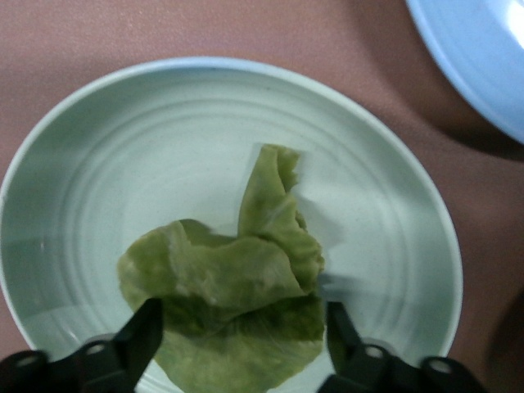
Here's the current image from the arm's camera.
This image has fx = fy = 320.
Is the fingertip distance to the pale mint plate at [99, 164] shorter than 6.5 centimeters?
No
How distant is the lettuce at [238, 304] from the gripper fingertips? Answer in centimeters.
3.9
